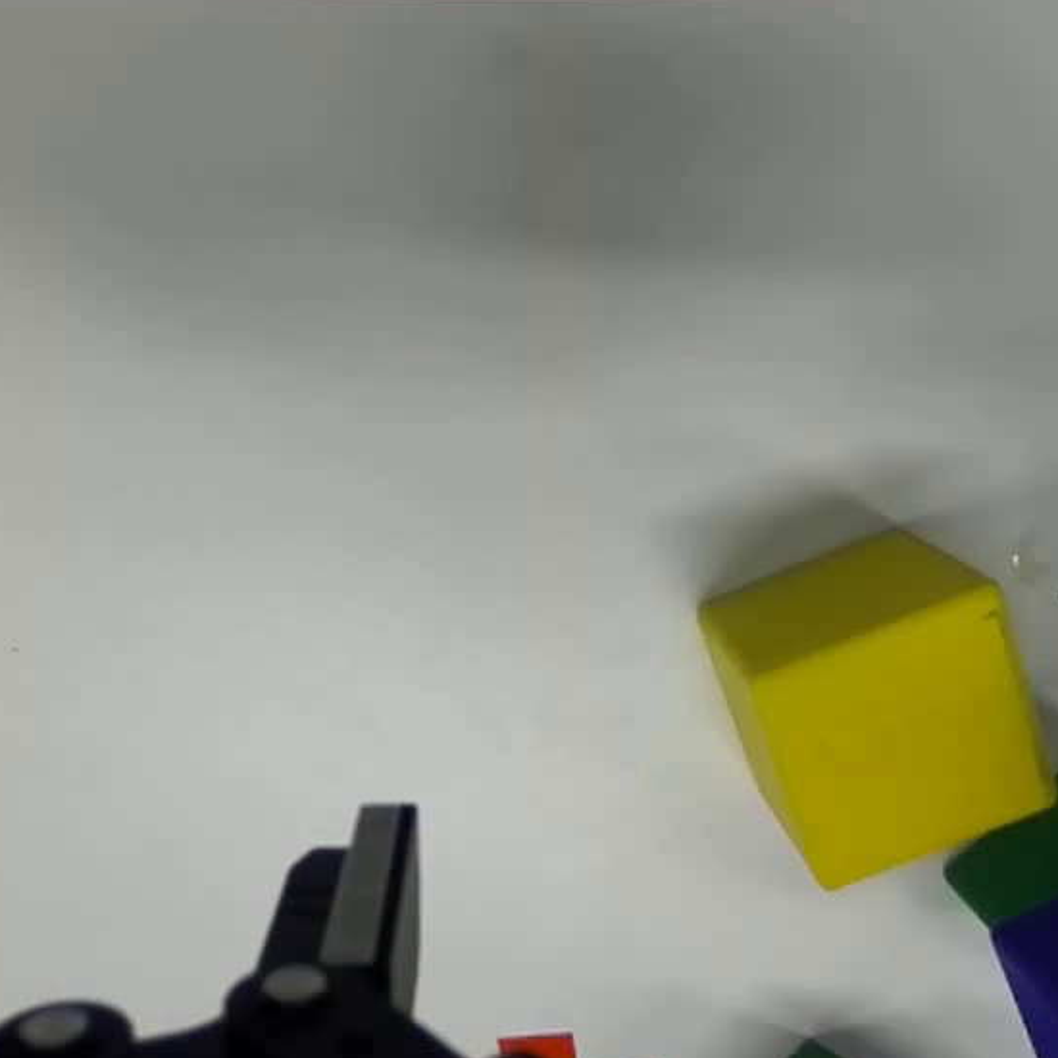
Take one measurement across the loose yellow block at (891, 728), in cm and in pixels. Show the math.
Real size: about 6.5 cm
Edge pixels: (829, 555), (935, 850)
Size in pixels = sqrt((935 - 829)^2 + (850 - 555)^2) = 313 px
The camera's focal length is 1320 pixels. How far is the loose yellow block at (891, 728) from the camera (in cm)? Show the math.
Distance = focal length * real size / size in pixels = 1320 * 6.5 / 313 = 27.4 cm
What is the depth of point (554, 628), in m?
0.291
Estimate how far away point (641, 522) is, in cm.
28.5
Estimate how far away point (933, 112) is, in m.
0.263
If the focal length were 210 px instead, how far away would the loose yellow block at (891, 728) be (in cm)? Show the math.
Distance = focal length * real size / size in pixels = 210 * 6.5 / 313 = 4.4 cm
